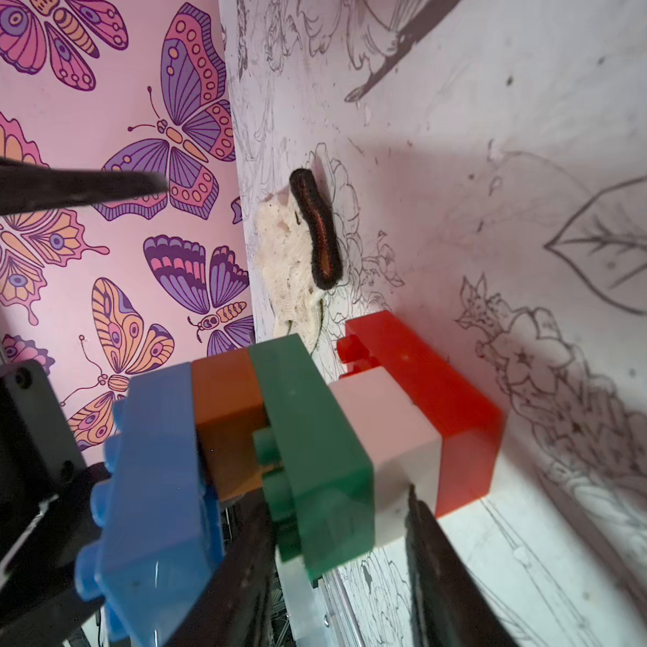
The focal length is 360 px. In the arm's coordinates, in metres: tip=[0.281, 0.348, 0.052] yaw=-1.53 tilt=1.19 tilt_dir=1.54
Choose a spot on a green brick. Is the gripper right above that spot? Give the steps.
Green brick: at (325, 470)
Where the gripper would land: (342, 523)
Error right in the picture ≈ 0.001 m
Error up in the picture ≈ 0.019 m
Picture right, in the arm's axes = (cos(yaw), sin(yaw)) = (cos(-1.53), sin(-1.53)) = (0.041, -0.999)
Picture up, in the arm's axes = (-sin(yaw), cos(yaw)) = (0.999, 0.041)
Move = error right · picture right + error up · picture up = 0.001 · (0.041, -0.999) + 0.019 · (0.999, 0.041) = (0.019, 0.000) m
Target = tip + move = (0.281, 0.348) + (0.019, 0.000) = (0.300, 0.348) m
Distance to move = √(0.019² + 0.000²) = 0.019 m
Lined up (within 0.02 m)? 0.019 < 0.02, so yes
